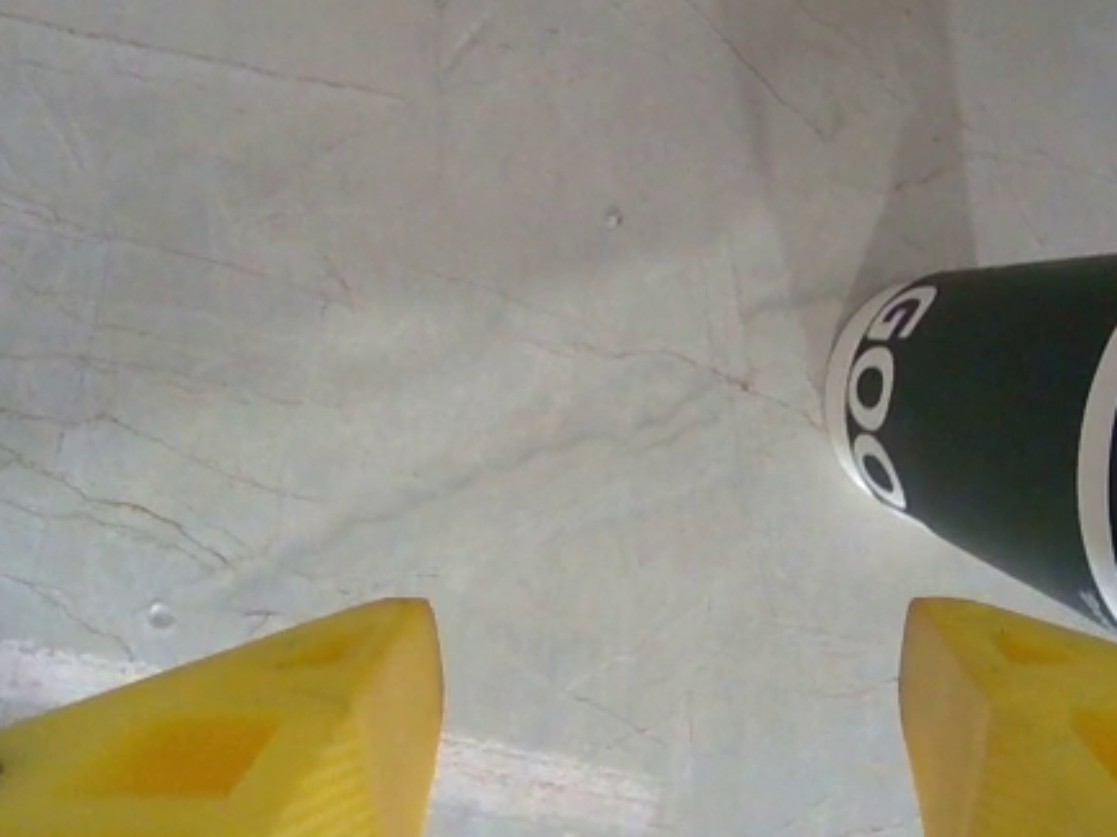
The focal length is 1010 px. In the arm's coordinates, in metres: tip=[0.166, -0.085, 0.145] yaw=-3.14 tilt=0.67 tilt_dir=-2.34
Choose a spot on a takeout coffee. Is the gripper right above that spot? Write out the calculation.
Takeout coffee: at (1064, 475)
Spot straight below the gripper: (355, 450)
Offset right in the picture ≈ 0.100 m
Offset up in the picture ≈ 0.000 m
Picture right, in the arm's axes = (cos(yaw), sin(yaw)) = (cos(-3.14), sin(-3.14)) = (-1.000, -0.002)
Picture up, in the arm's axes = (-sin(yaw), cos(yaw)) = (0.002, -1.000)
Move = offset right × picture right + offset up × picture up = 0.100 × (-1.000, -0.002) + 0.000 × (0.002, -1.000) = (-0.100, 0.000) m
New position = tip + move = (0.166, -0.085) + (-0.100, 0.000) = (0.066, -0.085) m
Length of the move = √((-0.100)² + 0.000²) = 0.100 m
Lined up (within 0.02 m)? 0.100 ≥ 0.02, so no
